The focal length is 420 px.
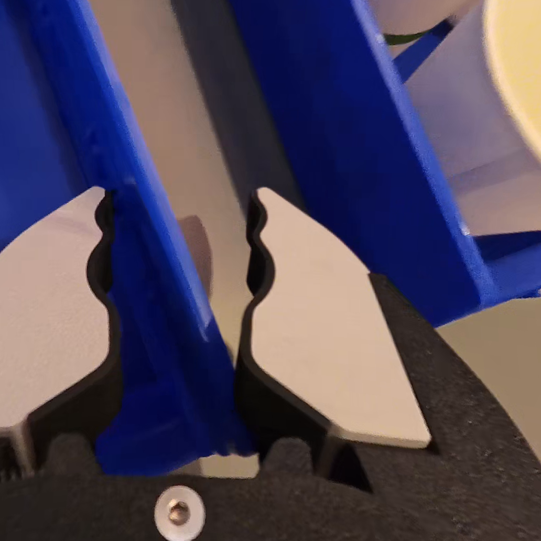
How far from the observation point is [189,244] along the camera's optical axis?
196mm

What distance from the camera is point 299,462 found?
0.209 ft

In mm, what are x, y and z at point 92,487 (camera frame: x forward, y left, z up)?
(52, 22, -26)

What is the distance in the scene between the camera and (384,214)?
152 millimetres

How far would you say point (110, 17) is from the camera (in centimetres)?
19.5

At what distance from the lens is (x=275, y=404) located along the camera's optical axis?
2.89 inches

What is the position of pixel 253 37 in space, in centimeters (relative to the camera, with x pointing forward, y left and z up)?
(19.7, 0.9, 11.5)

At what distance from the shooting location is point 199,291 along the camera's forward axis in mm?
104

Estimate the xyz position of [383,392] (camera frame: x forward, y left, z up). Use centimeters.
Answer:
(7.7, -1.7, -1.9)

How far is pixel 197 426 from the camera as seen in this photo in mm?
128

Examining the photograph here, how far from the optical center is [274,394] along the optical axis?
7.3 cm

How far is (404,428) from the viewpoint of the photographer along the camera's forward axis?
0.07m
